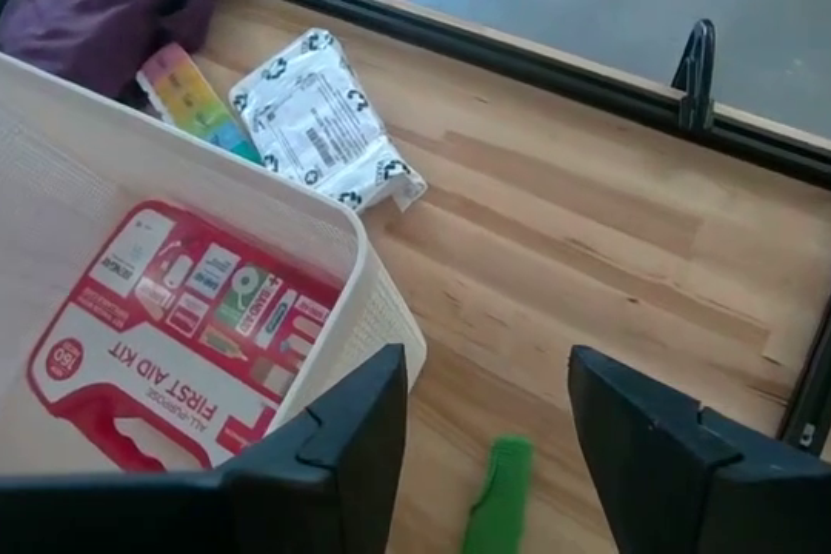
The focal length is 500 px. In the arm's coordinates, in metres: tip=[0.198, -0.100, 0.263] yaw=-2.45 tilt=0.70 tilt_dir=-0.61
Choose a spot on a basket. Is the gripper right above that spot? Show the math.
Basket: pixel (57, 156)
Spot straight below the gripper: (547, 416)
Error right in the picture ≈ -0.363 m
Error up in the picture ≈ 0.194 m
Picture right, in the arm's axes = (cos(yaw), sin(yaw)) = (cos(-2.45), sin(-2.45)) = (-0.770, -0.638)
Picture up, in the arm's axes = (-sin(yaw), cos(yaw)) = (0.638, -0.770)
Move = error right × picture right + error up × picture up = -0.363 × (-0.770, -0.638) + 0.194 × (0.638, -0.770) = (0.403, 0.082) m
Goal = tip + move = (0.198, -0.100) + (0.403, 0.082) = (0.601, -0.018) m
Distance to move = √(0.403² + 0.082²) = 0.411 m
Lined up (within 0.02 m)? 0.411 ≥ 0.02, so no
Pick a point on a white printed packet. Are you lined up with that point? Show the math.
White printed packet: pixel (300, 102)
Spot straight below the gripper: (547, 416)
Error right in the picture ≈ -0.191 m
Error up in the picture ≈ 0.259 m
Picture right, in the arm's axes = (cos(yaw), sin(yaw)) = (cos(-2.45), sin(-2.45)) = (-0.770, -0.638)
Picture up, in the arm's axes = (-sin(yaw), cos(yaw)) = (0.638, -0.770)
Move = error right × picture right + error up × picture up = -0.191 × (-0.770, -0.638) + 0.259 × (0.638, -0.770) = (0.312, -0.078) m
Goal = tip + move = (0.198, -0.100) + (0.312, -0.078) = (0.510, -0.178) m
Distance to move = √(0.312² + (-0.078)²) = 0.322 m
Lined up (within 0.02 m)? 0.322 ≥ 0.02, so no
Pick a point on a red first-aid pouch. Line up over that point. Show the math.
Red first-aid pouch: pixel (183, 331)
Spot straight below the gripper: (547, 416)
Error right in the picture ≈ -0.225 m
Error up in the picture ≈ 0.050 m
Picture right, in the arm's axes = (cos(yaw), sin(yaw)) = (cos(-2.45), sin(-2.45)) = (-0.770, -0.638)
Picture up, in the arm's axes = (-sin(yaw), cos(yaw)) = (0.638, -0.770)
Move = error right × picture right + error up × picture up = -0.225 × (-0.770, -0.638) + 0.050 × (0.638, -0.770) = (0.205, 0.105) m
Goal = tip + move = (0.198, -0.100) + (0.205, 0.105) = (0.403, 0.005) m
Distance to move = √(0.205² + 0.105²) = 0.230 m
Lined up before moving (within 0.02 m)? 0.230 ≥ 0.02, so no
